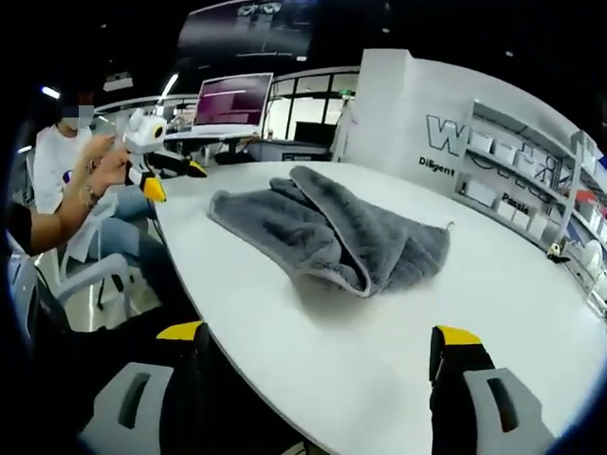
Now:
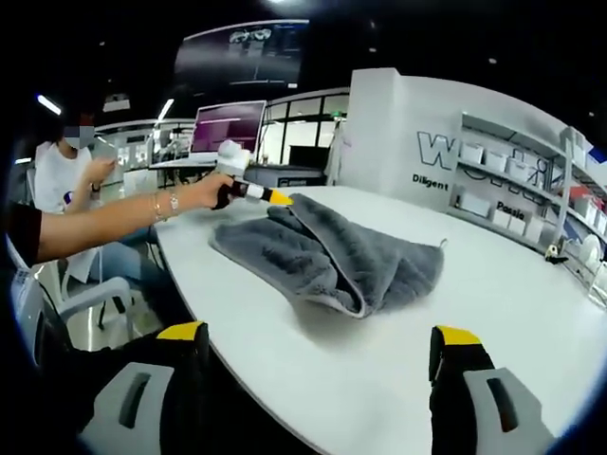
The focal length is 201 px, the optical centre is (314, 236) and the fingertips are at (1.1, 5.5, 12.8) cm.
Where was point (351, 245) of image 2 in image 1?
[356, 219]
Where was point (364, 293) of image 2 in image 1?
[370, 270]
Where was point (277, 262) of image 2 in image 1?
[276, 233]
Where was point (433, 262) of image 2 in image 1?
[440, 244]
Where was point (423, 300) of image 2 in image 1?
[429, 281]
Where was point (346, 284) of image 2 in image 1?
[351, 259]
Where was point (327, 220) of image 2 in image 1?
[332, 193]
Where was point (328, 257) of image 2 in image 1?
[332, 230]
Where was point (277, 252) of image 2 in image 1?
[278, 224]
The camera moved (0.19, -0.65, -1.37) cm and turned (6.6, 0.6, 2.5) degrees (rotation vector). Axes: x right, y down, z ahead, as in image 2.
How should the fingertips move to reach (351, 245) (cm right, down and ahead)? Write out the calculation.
Same point in image 1: (356, 219)
Lens distortion: small
With the camera's turn undone = (356, 219) rotated by (-6.6, -0.6, -2.5) degrees = (353, 240)
Disparity in y = 240 − 245 = -5 px, too small to triangulate
Depth ≈ 27.9 cm
Right of the camera = (x − centre x) × depth ÷ focal length = (351 − 314) × 27.9 ÷ 201 = 5.1 cm
Down from the camera = (y − centre y) × depth ÷ focal length = (245 − 236) × 27.9 ÷ 201 = 1.2 cm
From the fingertips = (right, down, depth) − fingertips = (5.1, 1.2, 27.9) − (1.1, 5.5, 12.8) = (4.0, -4.3, 15.1) cm
Is that point where the fingertips would close? no
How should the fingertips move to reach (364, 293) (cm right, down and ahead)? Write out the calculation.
Same point in image 1: (370, 270)
Lens distortion: small
With the camera's turn undone = (370, 270) rotated by (-6.6, -0.6, -2.5) degrees = (371, 292)
Disparity in x = 371 − 364 = 7 px, too small to triangulate
Depth ≈ 20.2 cm
Right of the camera ≈ 5.3 cm
Down from the camera ≈ 6.0 cm
From the fingertips = (right, down, depth) − fingertips = (5.3, 6.0, 20.2) − (1.1, 5.5, 12.8) = (4.2, 0.5, 7.4) cm
Is that point where the fingertips would close? no
